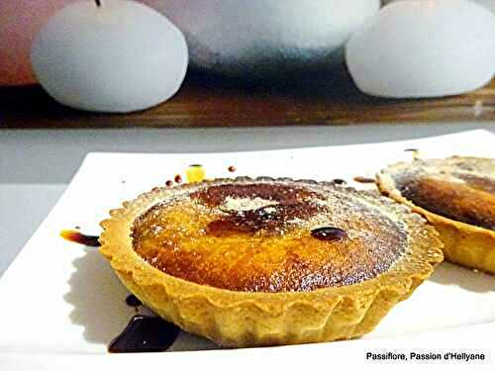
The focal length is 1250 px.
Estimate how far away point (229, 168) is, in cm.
46.9
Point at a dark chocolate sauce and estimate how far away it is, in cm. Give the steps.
Location: (145, 335)
Edge pixels: (108, 345), (178, 328)
Size in pixels = sqrt((178 - 108)^2 + (345 - 328)^2) = 72 px
Physical size ≈ 2.0 cm
Depth = focal length * physical size / size in pixels = 1250 * 2.0 / 72 = 34.7 cm
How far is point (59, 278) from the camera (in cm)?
38.0
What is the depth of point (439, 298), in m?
0.380
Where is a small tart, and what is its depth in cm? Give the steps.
Location: (269, 258)
Edge pixels: (100, 249), (439, 261)
Size in pixels = sqrt((439 - 100)^2 + (261 - 249)^2) = 339 px
Physical size ≈ 9.6 cm
Depth = focal length * physical size / size in pixels = 1250 * 9.6 / 339 = 35.4 cm
